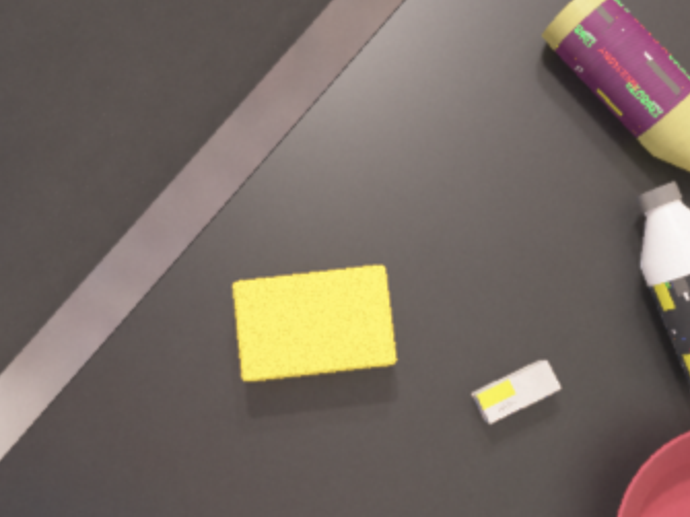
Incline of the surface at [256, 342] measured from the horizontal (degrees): 0
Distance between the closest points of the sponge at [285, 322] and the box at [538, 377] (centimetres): 7
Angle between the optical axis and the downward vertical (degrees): 6
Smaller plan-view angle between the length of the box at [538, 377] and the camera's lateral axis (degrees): 25
